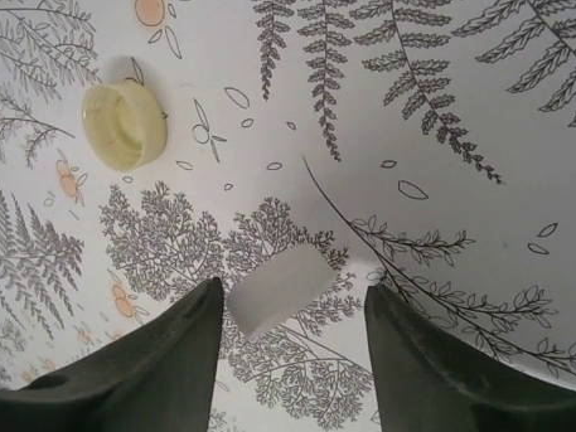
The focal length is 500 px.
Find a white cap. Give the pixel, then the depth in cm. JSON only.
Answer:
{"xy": [276, 290], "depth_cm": 13.7}

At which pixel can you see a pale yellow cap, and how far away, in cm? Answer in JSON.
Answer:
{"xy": [124, 126], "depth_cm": 18.4}

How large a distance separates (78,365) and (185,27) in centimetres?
10.7

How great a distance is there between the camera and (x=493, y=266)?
125mm

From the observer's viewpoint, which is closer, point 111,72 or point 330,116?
point 330,116

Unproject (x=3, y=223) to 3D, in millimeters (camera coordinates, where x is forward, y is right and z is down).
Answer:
(266, -152, 4)

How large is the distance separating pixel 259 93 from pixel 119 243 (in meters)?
0.10

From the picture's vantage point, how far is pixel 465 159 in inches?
4.72

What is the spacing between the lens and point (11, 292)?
29.2cm

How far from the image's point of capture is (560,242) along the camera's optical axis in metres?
0.12

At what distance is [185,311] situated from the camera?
0.378 feet

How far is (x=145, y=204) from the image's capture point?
7.63 inches

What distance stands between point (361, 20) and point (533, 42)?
4.0 centimetres

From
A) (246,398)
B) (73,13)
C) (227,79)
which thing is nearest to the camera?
(227,79)

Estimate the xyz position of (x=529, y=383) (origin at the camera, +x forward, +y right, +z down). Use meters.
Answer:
(0.074, 0.037, 0.026)

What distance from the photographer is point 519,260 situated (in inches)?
4.77

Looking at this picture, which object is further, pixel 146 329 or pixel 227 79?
pixel 227 79

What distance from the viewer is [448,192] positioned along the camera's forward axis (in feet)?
0.41

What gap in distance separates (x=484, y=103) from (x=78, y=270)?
20.0cm
